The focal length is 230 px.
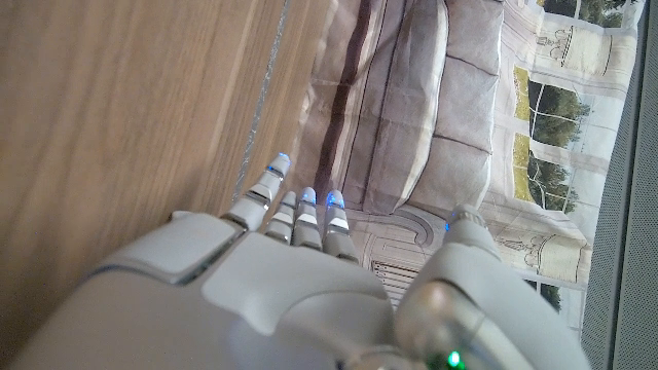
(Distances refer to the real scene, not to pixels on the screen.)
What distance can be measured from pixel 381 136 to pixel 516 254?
1.471 feet

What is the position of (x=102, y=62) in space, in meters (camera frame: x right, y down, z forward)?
(-0.099, -0.052, 0.098)

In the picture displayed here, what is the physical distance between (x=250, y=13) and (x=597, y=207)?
876 millimetres

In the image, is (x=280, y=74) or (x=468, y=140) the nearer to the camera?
(x=280, y=74)

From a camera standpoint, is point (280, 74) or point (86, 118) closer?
point (86, 118)

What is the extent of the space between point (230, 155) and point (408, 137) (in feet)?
1.28

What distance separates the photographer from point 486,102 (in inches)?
21.48

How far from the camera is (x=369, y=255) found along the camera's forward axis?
1.846 feet

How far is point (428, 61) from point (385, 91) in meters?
0.12

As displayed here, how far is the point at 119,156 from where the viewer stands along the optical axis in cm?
11.6

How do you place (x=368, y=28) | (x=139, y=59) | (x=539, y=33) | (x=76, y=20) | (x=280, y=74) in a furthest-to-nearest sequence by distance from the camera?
(x=539, y=33) > (x=368, y=28) > (x=280, y=74) > (x=139, y=59) > (x=76, y=20)

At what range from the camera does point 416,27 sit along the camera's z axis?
0.56 meters

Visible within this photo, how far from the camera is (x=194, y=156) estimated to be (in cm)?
17.8

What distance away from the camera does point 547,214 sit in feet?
1.77

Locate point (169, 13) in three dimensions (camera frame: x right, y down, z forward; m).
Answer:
(-0.090, -0.090, 0.125)

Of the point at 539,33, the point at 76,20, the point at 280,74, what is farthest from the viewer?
the point at 539,33

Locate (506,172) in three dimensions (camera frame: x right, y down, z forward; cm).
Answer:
(39.4, -4.4, 52.0)

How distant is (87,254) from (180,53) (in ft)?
0.37

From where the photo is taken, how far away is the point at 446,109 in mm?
520

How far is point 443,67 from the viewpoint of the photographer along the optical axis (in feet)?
1.74

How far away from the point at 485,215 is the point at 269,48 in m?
0.54

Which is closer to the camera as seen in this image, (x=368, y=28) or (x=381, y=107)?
(x=381, y=107)

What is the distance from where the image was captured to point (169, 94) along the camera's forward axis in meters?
0.14
